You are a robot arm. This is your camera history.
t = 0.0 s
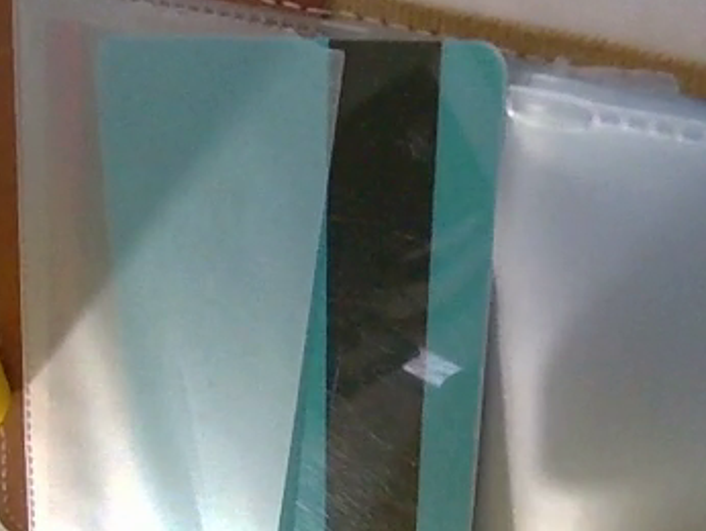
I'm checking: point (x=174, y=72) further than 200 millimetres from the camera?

No

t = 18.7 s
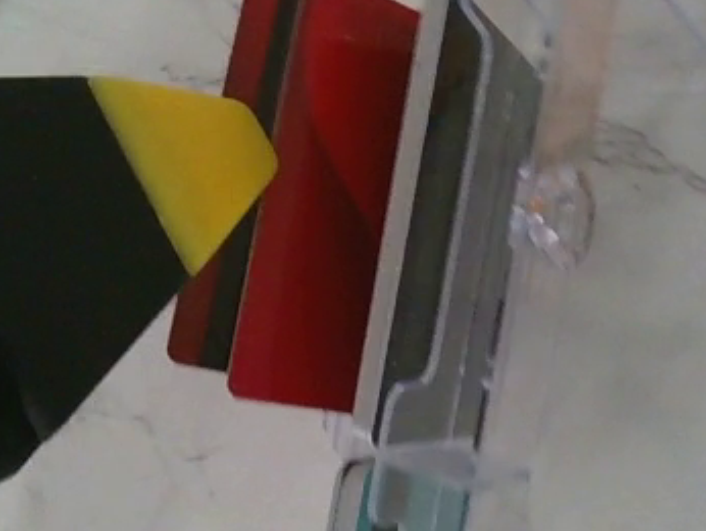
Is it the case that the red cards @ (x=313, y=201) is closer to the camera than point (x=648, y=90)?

Yes

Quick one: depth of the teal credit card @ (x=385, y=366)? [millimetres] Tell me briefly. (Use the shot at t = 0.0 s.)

About 86 millimetres from the camera.

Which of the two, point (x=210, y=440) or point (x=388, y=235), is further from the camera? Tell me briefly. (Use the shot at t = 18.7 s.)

Point (x=210, y=440) is further away.

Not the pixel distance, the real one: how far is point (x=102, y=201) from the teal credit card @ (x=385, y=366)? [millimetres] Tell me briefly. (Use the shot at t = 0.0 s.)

Straight line: 46 millimetres.

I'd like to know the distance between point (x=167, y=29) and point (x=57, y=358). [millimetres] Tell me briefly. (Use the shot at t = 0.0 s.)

Best guess: 53 millimetres.

